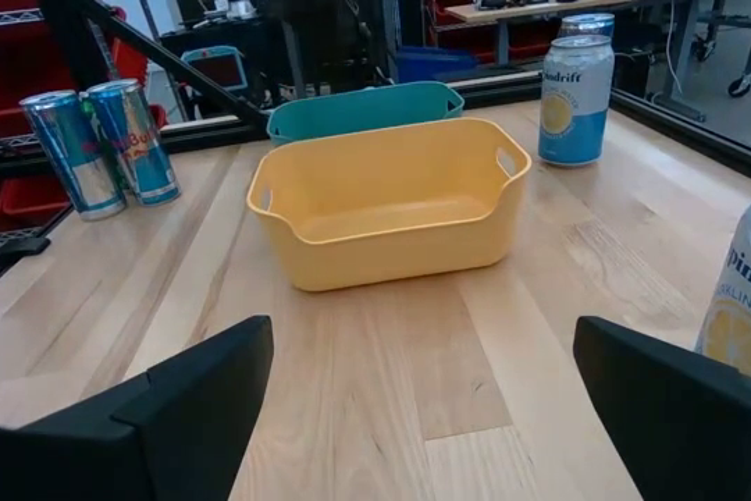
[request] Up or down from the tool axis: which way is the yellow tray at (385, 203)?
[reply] down
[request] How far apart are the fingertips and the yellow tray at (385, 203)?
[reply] 33.3 cm
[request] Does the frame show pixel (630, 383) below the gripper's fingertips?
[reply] yes
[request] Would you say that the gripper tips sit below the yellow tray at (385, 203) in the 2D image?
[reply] yes
